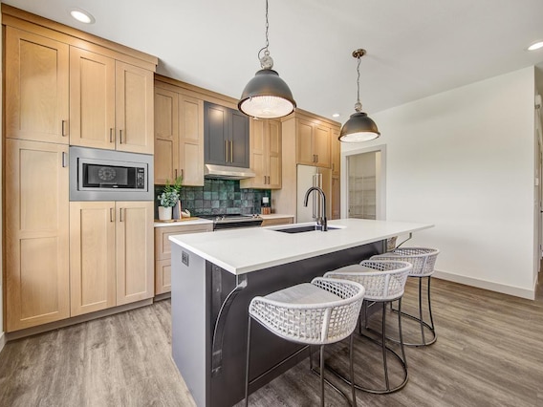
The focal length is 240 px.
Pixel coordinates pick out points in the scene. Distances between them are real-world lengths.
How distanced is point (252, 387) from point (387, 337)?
1215mm

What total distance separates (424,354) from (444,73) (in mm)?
3057

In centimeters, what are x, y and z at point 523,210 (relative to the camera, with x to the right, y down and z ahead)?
(293, 8, 281)

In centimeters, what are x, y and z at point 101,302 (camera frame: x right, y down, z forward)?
(-163, 95, 231)

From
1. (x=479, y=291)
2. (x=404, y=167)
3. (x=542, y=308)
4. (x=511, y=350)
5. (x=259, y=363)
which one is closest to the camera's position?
(x=259, y=363)

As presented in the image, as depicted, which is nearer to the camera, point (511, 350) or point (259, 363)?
point (259, 363)

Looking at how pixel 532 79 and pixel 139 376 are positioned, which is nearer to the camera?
pixel 139 376

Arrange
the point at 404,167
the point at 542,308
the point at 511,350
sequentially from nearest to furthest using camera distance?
the point at 511,350 < the point at 542,308 < the point at 404,167

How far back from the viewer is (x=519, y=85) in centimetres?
283

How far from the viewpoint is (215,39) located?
7.52 ft

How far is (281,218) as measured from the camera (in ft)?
12.7

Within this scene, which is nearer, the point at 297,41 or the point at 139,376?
the point at 139,376

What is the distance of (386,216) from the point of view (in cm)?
407

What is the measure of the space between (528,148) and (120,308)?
481 centimetres

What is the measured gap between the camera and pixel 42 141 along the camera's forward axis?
203 centimetres

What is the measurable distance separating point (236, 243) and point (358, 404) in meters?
1.15

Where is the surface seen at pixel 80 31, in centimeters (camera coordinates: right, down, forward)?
(-173, -157, 219)

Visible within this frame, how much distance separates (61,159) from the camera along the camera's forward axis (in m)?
2.11

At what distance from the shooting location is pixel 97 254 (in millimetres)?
2283

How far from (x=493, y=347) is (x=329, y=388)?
145cm

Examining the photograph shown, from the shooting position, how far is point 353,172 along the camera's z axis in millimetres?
5417

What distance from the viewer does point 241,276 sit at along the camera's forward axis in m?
1.20

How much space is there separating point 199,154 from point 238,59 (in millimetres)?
1279
